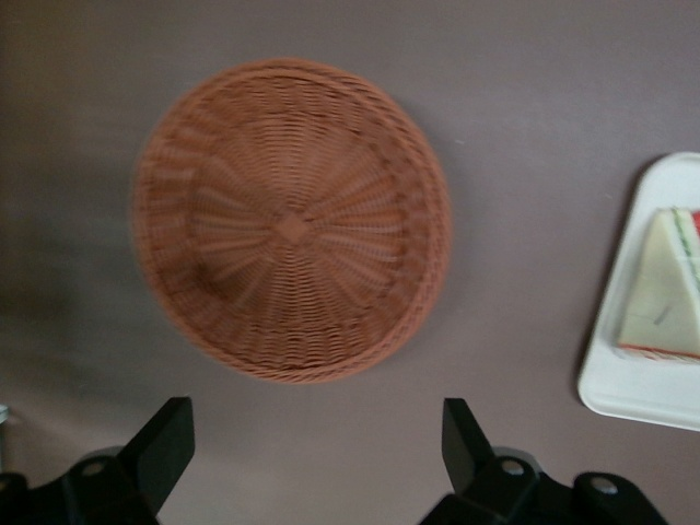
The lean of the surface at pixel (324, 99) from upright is 31°.
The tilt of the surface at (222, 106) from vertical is 27°.
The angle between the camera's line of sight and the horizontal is 74°.
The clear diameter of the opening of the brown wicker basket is 27.6 centimetres.
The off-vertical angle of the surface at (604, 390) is 89°.
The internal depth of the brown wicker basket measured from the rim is 4.5 centimetres.
